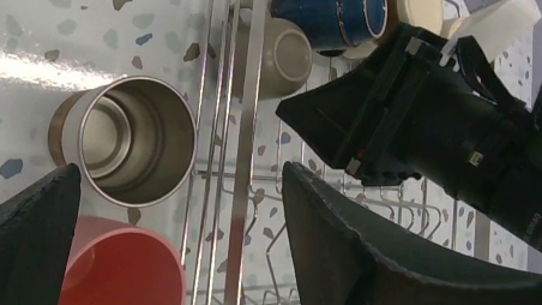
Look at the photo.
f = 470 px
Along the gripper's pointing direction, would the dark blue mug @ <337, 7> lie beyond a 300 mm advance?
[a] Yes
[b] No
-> [b]
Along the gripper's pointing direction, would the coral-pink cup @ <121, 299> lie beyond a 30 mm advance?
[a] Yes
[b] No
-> [b]
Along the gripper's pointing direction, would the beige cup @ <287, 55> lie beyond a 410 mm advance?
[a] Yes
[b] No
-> [b]
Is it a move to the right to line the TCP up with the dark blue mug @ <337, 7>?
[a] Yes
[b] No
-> [a]
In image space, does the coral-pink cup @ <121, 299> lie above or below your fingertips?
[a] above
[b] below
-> [b]
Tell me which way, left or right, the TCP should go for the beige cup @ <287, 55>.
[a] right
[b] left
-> [a]
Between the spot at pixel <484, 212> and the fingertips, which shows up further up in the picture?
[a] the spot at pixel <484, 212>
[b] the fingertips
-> [b]
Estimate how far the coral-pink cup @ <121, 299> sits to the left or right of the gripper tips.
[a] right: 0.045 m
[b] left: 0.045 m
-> [b]
